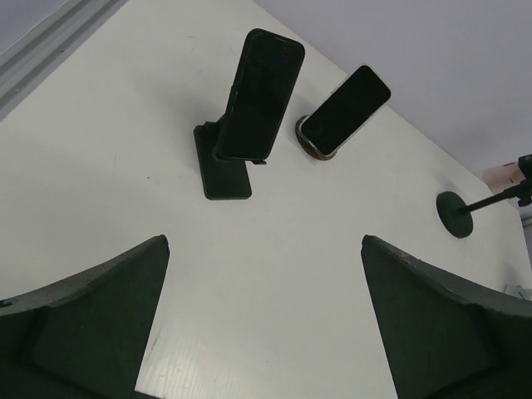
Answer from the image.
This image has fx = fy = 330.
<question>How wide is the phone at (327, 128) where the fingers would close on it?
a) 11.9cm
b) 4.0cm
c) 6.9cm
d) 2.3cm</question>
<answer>c)</answer>
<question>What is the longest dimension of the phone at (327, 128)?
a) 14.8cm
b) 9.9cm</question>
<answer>a)</answer>
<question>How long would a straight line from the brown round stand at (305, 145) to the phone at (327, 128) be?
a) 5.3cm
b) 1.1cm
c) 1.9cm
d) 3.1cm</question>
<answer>a)</answer>
